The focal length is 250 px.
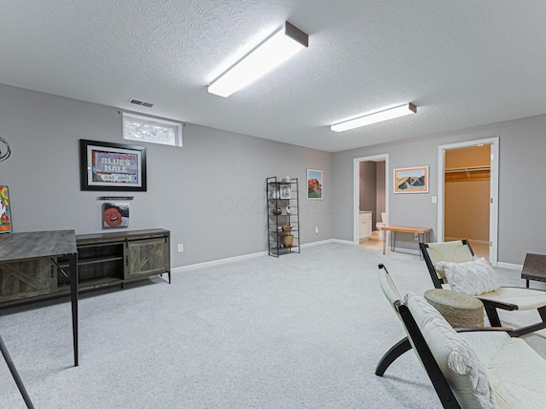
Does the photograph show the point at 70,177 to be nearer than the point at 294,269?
Yes

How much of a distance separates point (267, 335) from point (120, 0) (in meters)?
2.72

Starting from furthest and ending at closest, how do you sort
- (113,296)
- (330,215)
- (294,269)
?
(330,215)
(294,269)
(113,296)

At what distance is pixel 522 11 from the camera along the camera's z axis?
68.2 inches

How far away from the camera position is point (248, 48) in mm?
2206

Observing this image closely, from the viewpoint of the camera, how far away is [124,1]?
5.63 feet

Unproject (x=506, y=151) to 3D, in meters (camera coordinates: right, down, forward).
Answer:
(3.92, -0.89, 4.18)

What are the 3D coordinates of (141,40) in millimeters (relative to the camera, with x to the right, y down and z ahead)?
(-1081, -1349, 2110)

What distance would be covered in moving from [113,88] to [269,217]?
3472 millimetres

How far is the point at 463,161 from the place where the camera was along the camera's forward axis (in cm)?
656

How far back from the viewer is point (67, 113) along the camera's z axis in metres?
3.26

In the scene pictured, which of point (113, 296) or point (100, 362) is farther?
point (113, 296)

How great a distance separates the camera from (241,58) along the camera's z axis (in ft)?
7.73

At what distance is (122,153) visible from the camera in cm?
366

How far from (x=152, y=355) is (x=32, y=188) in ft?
8.49

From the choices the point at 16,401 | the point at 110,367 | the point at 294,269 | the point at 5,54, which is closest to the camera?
the point at 16,401

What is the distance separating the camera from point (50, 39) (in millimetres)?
2115

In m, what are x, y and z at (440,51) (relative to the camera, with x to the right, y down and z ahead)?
(1.48, -1.36, 2.21)

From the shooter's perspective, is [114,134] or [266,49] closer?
[266,49]

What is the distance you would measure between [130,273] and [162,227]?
2.89ft

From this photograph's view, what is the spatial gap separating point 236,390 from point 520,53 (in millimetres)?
3558

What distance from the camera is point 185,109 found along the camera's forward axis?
12.0ft

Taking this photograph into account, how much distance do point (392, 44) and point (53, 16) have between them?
2.61 meters
